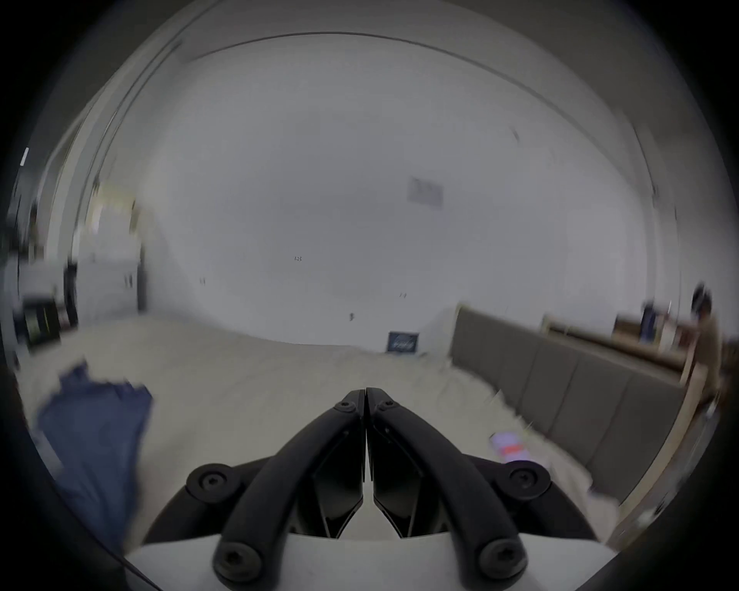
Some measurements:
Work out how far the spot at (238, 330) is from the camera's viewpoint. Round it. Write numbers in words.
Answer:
One hundred seventeen centimetres
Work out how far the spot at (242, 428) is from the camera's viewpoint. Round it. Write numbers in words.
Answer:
Forty-two centimetres
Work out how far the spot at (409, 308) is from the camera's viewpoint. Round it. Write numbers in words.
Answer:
One hundred twenty-three centimetres
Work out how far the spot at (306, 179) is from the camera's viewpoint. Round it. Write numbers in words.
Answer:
One hundred twelve centimetres
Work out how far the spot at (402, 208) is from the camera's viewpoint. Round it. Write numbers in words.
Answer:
One hundred eighteen centimetres
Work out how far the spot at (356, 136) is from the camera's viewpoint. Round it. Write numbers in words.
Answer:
One hundred twelve centimetres
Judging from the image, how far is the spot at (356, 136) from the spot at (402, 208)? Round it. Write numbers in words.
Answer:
Fifty-six centimetres
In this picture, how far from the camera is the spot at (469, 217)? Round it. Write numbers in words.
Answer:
One hundred twenty-one centimetres
